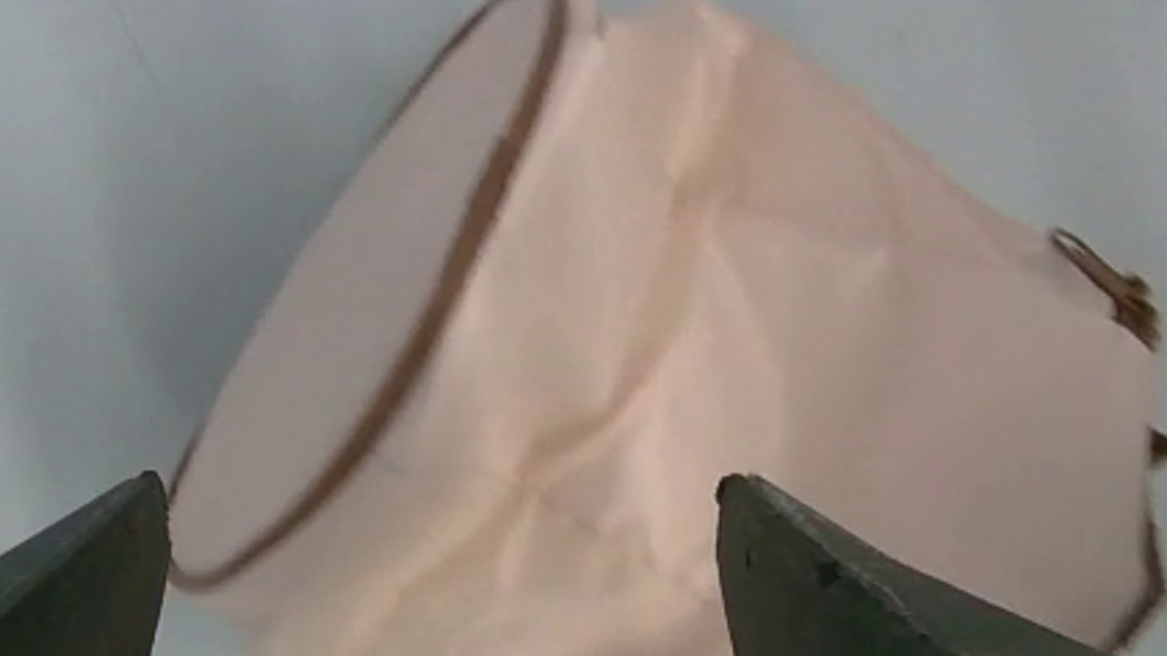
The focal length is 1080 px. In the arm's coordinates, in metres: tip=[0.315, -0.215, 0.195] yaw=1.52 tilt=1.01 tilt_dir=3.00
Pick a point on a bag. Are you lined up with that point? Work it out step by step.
Bag: pixel (488, 599)
Going straight down, the gripper lands at: (361, 513)
Gap right in the picture ~ 0.018 m
Gap up in the picture ~ -0.017 m
Picture right, in the arm's axes = (cos(yaw), sin(yaw)) = (cos(1.52), sin(1.52)) = (0.051, 0.999)
Picture up, in the arm's axes = (-sin(yaw), cos(yaw)) = (-0.999, 0.051)
Move = gap right * picture right + gap up * picture up = 0.018 * (0.051, 0.999) + (-0.017) * (-0.999, 0.051) = (0.018, 0.017) m
New position = tip + move = (0.315, -0.215) + (0.018, 0.017) = (0.333, -0.198) m
Distance to move = sqrt(0.018**2 + 0.017**2) = 0.025 m
Lined up (within 0.02 m)? 0.025 >= 0.02, so no
